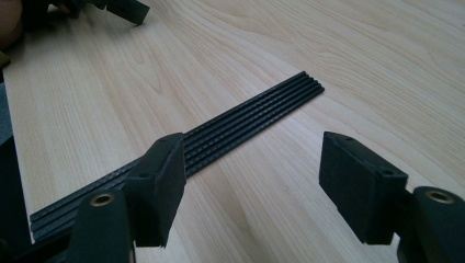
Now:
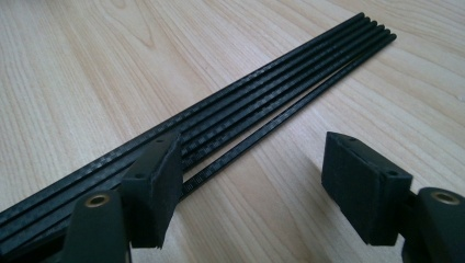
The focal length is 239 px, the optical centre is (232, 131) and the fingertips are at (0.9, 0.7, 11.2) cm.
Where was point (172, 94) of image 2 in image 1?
[172, 126]
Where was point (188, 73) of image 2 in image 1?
[183, 112]
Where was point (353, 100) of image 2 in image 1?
[290, 131]
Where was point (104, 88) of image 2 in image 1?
[127, 120]
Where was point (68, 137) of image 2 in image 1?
[103, 152]
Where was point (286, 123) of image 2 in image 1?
[244, 146]
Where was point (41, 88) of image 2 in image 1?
[86, 119]
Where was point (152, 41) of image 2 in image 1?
[161, 88]
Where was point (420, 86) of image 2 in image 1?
[336, 123]
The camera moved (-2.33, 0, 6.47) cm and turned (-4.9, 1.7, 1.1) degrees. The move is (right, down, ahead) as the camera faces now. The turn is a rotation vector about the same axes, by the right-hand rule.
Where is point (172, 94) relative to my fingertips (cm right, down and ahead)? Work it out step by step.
Same point in image 1: (172, 126)
Lens distortion: small, but the parallax is too slight for a reliable depth
Estimated depth ≈ 13.1 cm
Right of the camera = (x − centre x) × depth / focal length = (172 − 232) × 13.1 / 239 = -3.3 cm
Down from the camera = (y − centre y) × depth / focal length = (94 − 131) × 13.1 / 239 = -2.0 cm
Offset = (right, down, depth) − fingertips = (-3.3, -2.0, 13.1) − (0.9, 0.7, 11.2) = (-4.2, -2.7, 1.9) cm
Between the fingers? no
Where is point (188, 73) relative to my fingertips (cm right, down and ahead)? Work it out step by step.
Same point in image 1: (183, 112)
Lens distortion: small
With the camera's turn undone = (183, 112) rotated by (4.9, -1.7, -1.1) degrees = (174, 92)
Parallax in y = 92 − 73 = 19 px
Pixels from centre = 92 − 131 = -39 px
Depth = (focal length × move down − pixels from centre × move ahead) / parallax = (239 × 0 − (-39) × 6.47) / 19 = (0 − (-252.33)) / 19 = 252.33 / 19 = 13.3 cm
Right of the camera = (x − centre x) × depth / focal length = (188 − 232) × 13.3 / 239 = -2.4 cm
Down from the camera = (y − centre y) × depth / focal length = (73 − 131) × 13.3 / 239 = -3.2 cm
Offset = (right, down, depth) − fingertips = (-2.4, -3.2, 13.3) − (0.9, 0.7, 11.2) = (-3.3, -3.9, 2.1) cm
Between the fingers? no
